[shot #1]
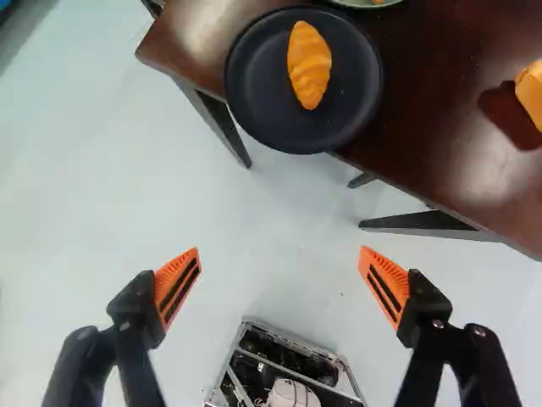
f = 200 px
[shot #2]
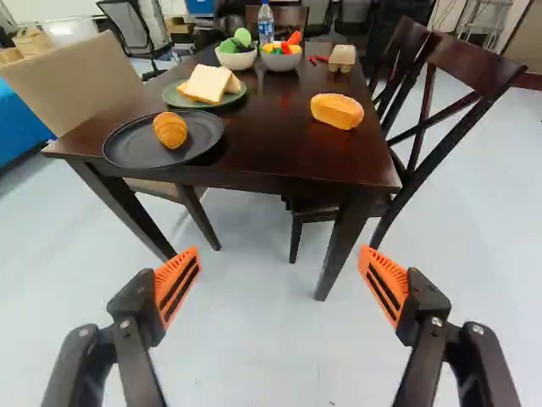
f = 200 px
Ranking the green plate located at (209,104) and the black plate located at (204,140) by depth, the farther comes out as the green plate.
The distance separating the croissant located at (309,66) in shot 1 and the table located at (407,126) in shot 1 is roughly 0.185 meters.
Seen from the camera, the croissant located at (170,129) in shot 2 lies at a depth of 0.424 meters.
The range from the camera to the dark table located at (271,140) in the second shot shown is 0.465 meters.
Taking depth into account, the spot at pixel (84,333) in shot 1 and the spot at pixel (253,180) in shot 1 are 0.977 meters apart.
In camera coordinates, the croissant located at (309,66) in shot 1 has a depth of 0.290 meters.
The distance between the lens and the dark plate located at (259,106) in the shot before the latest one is 0.334 meters.
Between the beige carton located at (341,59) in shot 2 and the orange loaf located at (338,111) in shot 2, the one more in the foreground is the orange loaf.
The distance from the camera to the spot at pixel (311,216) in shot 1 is 1.028 meters.
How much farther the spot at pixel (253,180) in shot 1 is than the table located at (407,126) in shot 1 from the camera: 0.720 meters.
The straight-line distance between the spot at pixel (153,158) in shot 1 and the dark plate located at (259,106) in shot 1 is 0.991 meters.
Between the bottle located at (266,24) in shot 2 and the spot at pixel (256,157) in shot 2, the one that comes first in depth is the spot at pixel (256,157) in shot 2.
